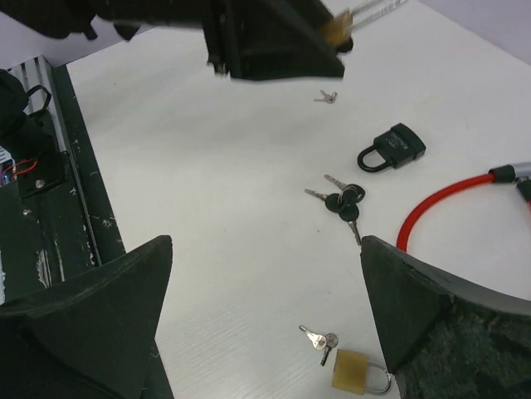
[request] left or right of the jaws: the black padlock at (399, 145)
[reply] Right
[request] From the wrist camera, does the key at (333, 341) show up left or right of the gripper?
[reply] Right
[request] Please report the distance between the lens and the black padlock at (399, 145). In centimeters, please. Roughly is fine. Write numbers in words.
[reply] Forty-five centimetres
